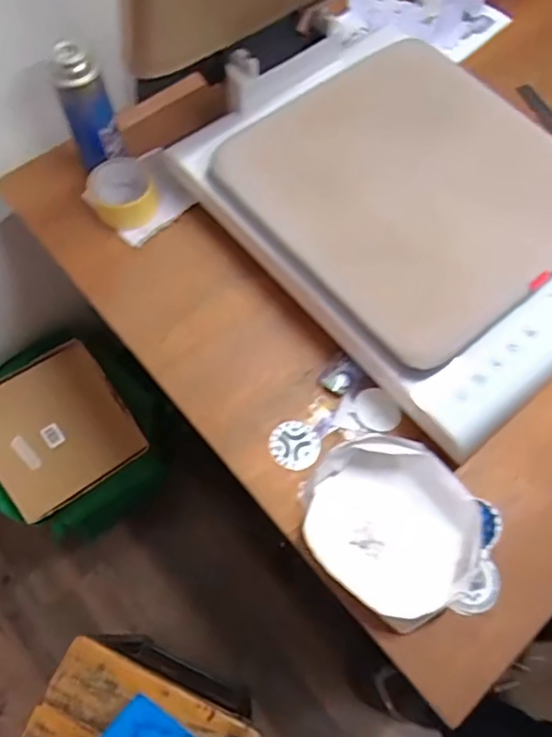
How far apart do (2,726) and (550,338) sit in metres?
1.316

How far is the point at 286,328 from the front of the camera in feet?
2.427

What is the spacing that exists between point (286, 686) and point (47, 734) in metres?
0.648

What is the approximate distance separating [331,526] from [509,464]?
0.229 m

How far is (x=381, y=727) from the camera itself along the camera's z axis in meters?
1.235

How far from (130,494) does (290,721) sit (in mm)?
607

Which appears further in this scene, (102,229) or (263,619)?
(263,619)

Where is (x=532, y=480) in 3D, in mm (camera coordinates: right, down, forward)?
(305, 133, 673)

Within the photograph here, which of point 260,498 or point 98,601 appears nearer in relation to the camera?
point 260,498

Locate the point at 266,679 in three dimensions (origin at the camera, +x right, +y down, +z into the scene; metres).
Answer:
(-0.021, 0.697, 1.269)

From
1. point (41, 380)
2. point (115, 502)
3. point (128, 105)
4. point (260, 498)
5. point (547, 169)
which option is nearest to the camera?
point (260, 498)

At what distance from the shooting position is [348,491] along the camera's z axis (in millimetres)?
642

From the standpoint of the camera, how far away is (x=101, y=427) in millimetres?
1108

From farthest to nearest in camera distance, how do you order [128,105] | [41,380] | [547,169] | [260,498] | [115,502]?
1. [115,502]
2. [41,380]
3. [128,105]
4. [547,169]
5. [260,498]

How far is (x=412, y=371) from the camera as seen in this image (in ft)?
2.033

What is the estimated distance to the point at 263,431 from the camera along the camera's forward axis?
68.3 centimetres

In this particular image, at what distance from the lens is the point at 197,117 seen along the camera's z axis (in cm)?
86.0

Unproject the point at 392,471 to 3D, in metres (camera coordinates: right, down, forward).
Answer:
(0.132, 0.117, 0.640)

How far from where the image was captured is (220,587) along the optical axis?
132.4cm

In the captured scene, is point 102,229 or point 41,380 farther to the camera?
point 41,380

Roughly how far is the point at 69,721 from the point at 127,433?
1.621 ft

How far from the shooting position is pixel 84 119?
2.372 ft

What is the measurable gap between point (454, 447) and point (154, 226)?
486 millimetres
